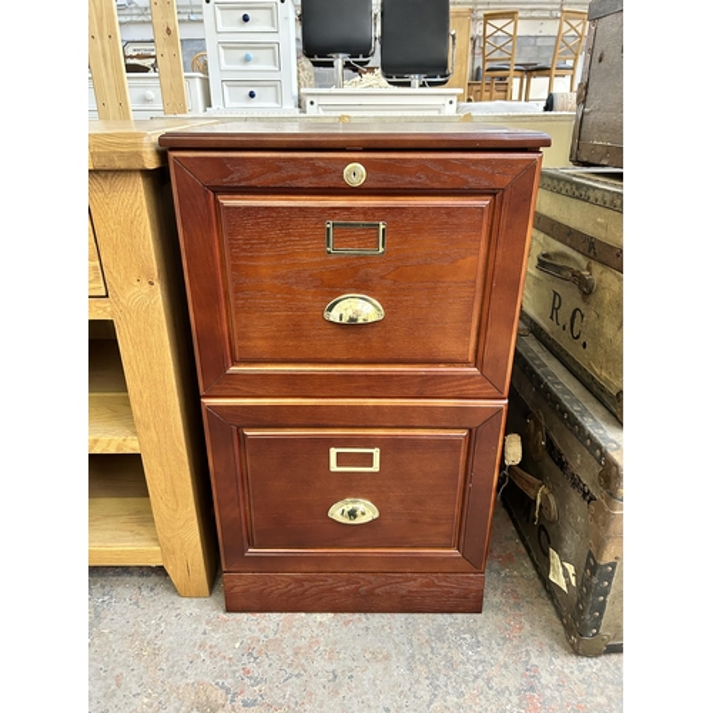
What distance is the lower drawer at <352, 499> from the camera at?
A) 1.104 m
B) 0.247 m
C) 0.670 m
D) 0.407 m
A
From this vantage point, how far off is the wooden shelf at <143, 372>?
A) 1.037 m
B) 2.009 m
A
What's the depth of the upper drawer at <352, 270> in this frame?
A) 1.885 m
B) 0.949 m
B
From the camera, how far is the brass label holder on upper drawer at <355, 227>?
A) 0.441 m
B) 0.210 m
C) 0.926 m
C
